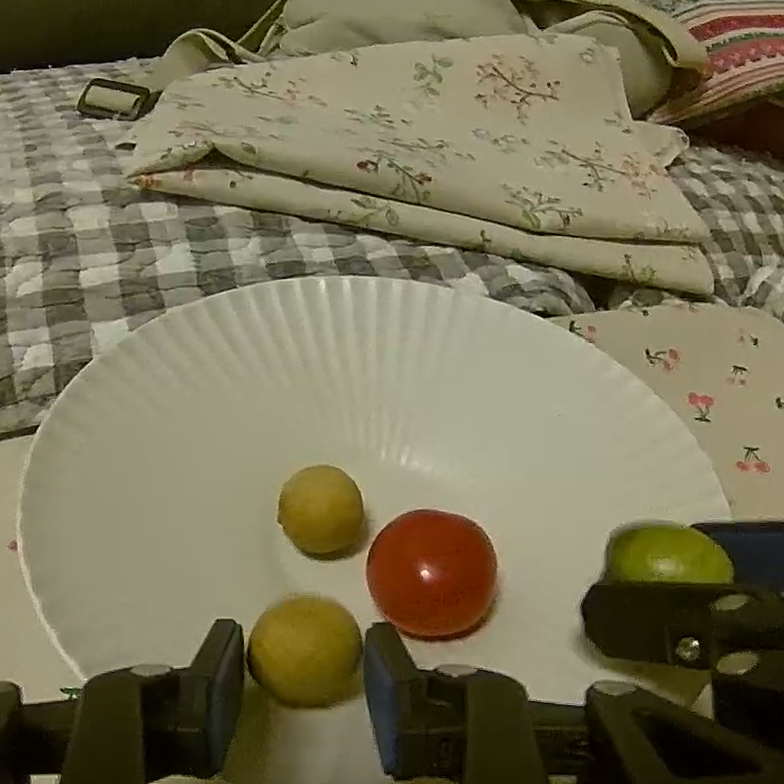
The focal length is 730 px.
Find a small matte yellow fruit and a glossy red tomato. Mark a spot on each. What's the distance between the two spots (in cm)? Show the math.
Small matte yellow fruit: at (320, 510), depth ≈ 21.8 cm
Glossy red tomato: at (432, 573), depth ≈ 19.1 cm
Gap across the image ≈ 3.3 cm
Depth gap = 21.8 - 19.1 = 2.7 cm
Total distance = sqrt(gap across the image^2 + depth gap^2) = sqrt(3.3^2 + 2.7^2) = 4.3 cm
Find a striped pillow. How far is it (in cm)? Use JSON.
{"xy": [734, 8], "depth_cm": 40.2}
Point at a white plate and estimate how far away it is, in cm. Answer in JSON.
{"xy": [412, 398], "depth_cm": 26.8}
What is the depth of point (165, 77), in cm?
50.5
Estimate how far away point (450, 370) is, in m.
0.270
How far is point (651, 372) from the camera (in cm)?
29.8
